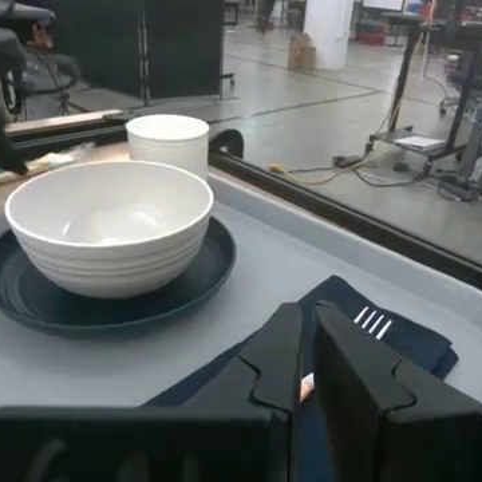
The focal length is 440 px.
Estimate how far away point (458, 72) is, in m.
3.273
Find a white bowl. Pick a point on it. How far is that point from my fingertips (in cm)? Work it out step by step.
Where the fingertips would meet: pixel (306, 316), depth ≈ 10.9 cm
White bowl: pixel (109, 218), depth ≈ 38.4 cm
Ahead = object depth - fingertip depth = 38.4 - 10.9 = 27.5 cm
Right of the fingertips ≈ -14.7 cm
Down from the fingertips ≈ -4.0 cm
Total distance = √(ahead² + right² + down²) = √(27.5² + (-14.7)² + (-4.0)²) = 31.4 cm
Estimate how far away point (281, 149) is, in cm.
336.4
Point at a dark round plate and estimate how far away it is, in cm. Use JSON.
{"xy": [58, 312], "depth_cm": 31.4}
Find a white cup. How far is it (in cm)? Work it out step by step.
Pixel: (169, 138)
Edges: (127, 131), (206, 151)
Span in the image = √((206 - 127)² + (151 - 131)²) = 81 px
Physical span ≈ 8.1 cm
Distance = focal length · physical span / span in the image = 440 · 8.1 / 81 = 44.0 cm
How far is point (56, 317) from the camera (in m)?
0.310
